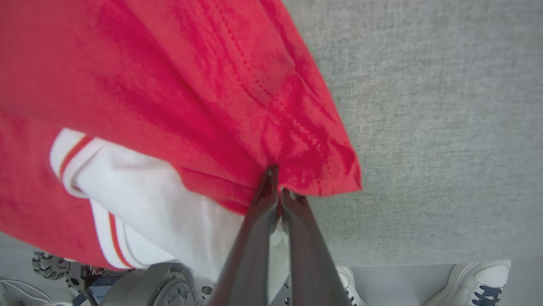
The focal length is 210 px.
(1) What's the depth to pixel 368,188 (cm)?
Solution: 10.6 centimeters
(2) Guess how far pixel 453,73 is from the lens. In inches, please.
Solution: 3.2 inches
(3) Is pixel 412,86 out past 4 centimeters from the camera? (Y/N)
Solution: Y
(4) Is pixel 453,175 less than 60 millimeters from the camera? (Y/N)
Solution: N
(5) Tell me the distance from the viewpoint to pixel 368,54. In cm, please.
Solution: 8.1 centimeters
